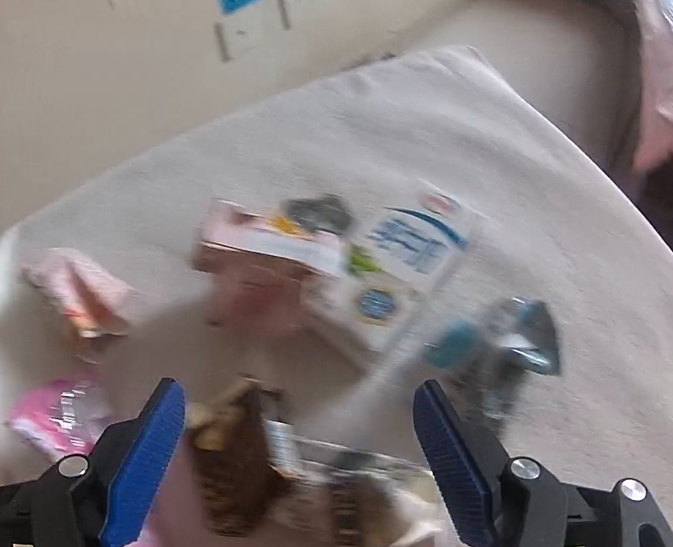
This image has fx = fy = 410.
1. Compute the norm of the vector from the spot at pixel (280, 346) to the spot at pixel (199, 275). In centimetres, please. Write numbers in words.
Eight centimetres.
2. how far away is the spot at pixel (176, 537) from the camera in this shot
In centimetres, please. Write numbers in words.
Eighteen centimetres.
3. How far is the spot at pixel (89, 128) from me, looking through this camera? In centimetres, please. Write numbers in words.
Fifty-four centimetres.
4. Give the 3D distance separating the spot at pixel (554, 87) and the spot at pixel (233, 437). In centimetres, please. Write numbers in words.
One hundred forty centimetres.
